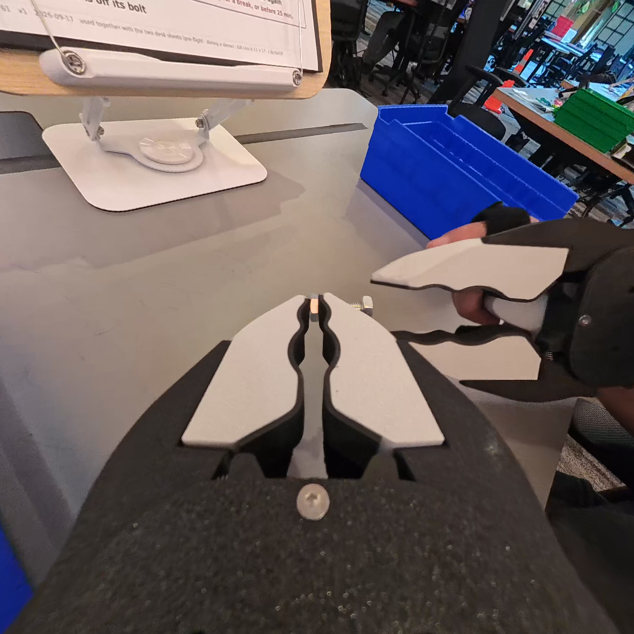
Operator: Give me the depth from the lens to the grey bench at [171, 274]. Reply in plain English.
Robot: The picture puts the grey bench at [171, 274] at a depth of 263 millimeters.
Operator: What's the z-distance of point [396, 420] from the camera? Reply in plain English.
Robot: The camera is separated from point [396, 420] by 68 millimeters.
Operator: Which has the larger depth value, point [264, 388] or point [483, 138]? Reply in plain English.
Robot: When point [264, 388] and point [483, 138] are compared by camera distance, the farther is point [483, 138].
